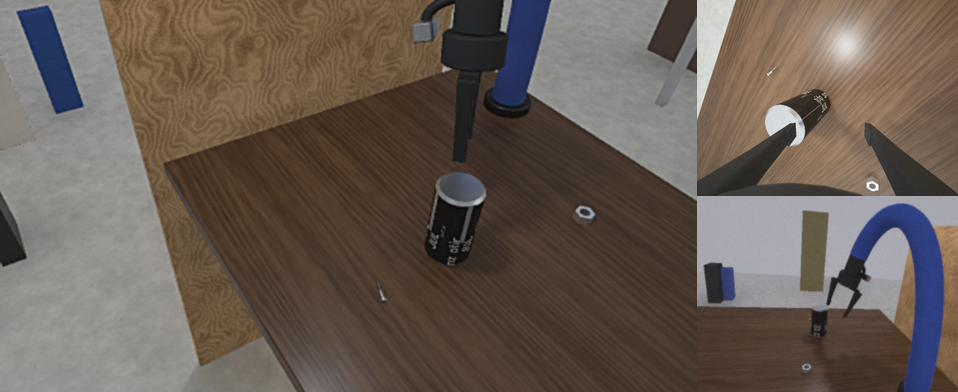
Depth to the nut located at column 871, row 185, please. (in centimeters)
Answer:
29.8
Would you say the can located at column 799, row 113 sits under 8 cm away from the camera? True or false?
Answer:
false
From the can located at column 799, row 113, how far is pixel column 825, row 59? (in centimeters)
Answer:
13.7
